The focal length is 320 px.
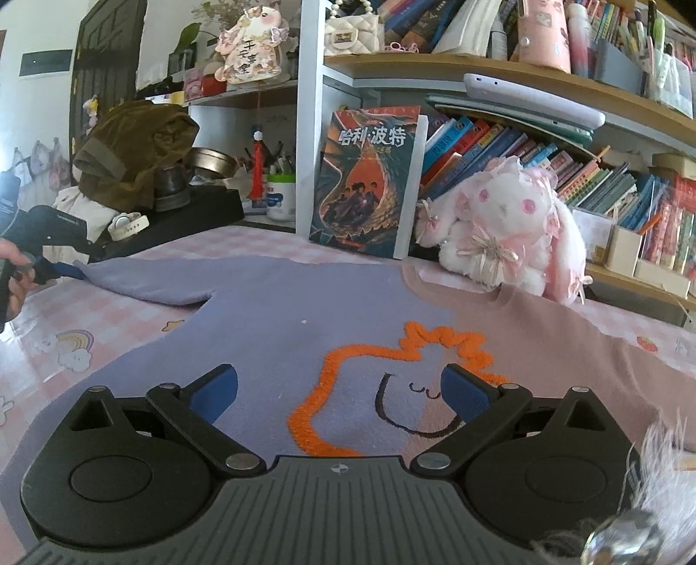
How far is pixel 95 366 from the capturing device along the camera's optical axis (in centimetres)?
21.3

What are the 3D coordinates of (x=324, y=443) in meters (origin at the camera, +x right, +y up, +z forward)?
(-0.007, -0.085, 0.165)

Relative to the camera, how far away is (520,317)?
0.983 feet

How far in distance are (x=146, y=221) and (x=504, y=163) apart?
0.566 metres

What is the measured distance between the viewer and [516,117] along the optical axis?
0.400m

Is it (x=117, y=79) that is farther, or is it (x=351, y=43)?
(x=117, y=79)

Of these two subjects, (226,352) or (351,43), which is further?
(351,43)

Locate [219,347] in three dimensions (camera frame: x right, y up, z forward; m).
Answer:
(-0.092, -0.045, 0.242)

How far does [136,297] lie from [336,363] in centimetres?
26.1

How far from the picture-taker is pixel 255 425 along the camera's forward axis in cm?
17.4

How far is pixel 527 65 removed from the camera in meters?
0.330

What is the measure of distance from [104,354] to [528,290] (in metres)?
0.470

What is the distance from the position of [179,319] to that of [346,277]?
0.187 meters

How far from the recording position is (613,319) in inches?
12.76

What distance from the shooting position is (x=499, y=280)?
378 mm

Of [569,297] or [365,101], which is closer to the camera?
[569,297]

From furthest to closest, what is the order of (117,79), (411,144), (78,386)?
(117,79) > (411,144) > (78,386)

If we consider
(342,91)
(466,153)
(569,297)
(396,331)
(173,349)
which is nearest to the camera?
(173,349)

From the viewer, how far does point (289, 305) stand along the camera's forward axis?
302 mm

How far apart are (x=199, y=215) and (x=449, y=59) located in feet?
1.765

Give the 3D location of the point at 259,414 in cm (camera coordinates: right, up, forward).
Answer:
(-4.7, -7.6, 18.4)

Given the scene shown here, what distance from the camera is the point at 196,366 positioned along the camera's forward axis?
0.718 feet

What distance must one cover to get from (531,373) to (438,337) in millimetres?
89
